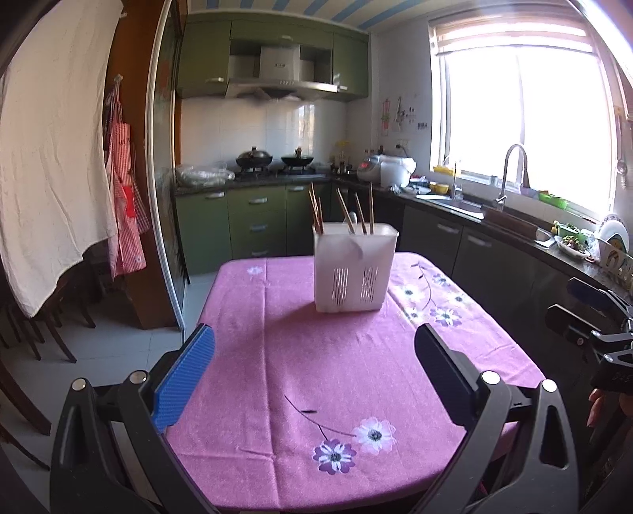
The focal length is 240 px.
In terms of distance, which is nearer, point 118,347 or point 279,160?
point 118,347

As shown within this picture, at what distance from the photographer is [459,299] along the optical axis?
48.9 cm

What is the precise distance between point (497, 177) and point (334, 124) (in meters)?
1.799

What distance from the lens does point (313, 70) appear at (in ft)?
6.556

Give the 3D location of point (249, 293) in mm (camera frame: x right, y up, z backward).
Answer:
(-141, -74, -515)

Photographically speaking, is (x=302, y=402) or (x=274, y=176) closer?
(x=302, y=402)

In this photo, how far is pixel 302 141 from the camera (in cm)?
230.8

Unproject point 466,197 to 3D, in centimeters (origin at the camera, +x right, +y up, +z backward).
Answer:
(104.5, 42.7, -140.0)

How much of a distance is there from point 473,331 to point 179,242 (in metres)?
1.957

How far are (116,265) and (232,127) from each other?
1.653 meters

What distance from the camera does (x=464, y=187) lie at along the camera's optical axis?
1.402 meters

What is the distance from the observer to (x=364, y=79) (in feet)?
6.135

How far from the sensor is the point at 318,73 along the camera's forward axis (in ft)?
6.339

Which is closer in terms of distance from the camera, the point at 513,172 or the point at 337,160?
the point at 513,172

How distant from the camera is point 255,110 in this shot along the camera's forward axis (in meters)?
1.988

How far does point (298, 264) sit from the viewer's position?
2.135 feet

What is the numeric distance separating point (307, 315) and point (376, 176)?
57.43 inches

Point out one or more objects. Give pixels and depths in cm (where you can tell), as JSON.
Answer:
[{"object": "purple flowered cloth", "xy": [336, 367], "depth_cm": 33.3}, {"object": "hanging white cloth", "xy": [52, 157]}, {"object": "white slotted utensil holder", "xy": [353, 267], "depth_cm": 41.5}]
